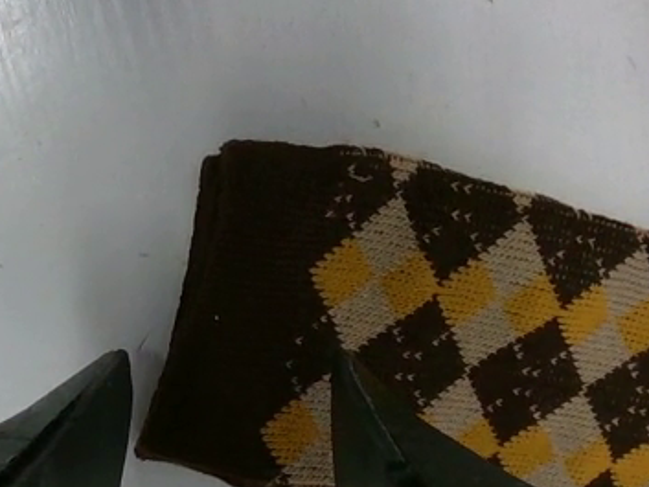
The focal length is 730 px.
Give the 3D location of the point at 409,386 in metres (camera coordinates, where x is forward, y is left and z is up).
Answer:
(0.166, -0.019, -0.033)

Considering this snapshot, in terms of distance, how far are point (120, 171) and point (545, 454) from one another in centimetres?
12.0

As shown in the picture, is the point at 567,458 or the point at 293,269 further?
the point at 567,458

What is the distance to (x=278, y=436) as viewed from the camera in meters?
0.16

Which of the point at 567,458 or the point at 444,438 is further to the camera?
the point at 567,458

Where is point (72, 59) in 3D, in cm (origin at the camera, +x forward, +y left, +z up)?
(14.1, 5.0, 3.7)

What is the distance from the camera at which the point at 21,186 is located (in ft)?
0.47

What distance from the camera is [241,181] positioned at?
151mm

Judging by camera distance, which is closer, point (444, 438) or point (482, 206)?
point (444, 438)

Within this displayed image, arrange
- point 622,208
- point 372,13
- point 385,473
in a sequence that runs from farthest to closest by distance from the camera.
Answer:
point 622,208 > point 372,13 > point 385,473

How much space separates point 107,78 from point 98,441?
0.236 ft

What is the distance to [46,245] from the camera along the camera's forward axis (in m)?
0.15

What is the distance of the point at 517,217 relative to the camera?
6.48 inches

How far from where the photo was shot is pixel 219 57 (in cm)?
14.8

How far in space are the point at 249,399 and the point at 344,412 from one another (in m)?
0.04

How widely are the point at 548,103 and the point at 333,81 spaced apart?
49mm

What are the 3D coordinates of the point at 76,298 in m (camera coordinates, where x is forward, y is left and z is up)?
(0.152, 0.054, -0.012)

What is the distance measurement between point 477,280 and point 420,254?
0.01m

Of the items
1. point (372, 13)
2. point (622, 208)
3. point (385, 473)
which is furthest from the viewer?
point (622, 208)

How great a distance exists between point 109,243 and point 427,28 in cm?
8.1

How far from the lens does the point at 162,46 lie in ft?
0.47

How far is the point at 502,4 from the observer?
0.16 m

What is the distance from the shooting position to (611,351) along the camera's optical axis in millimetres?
174
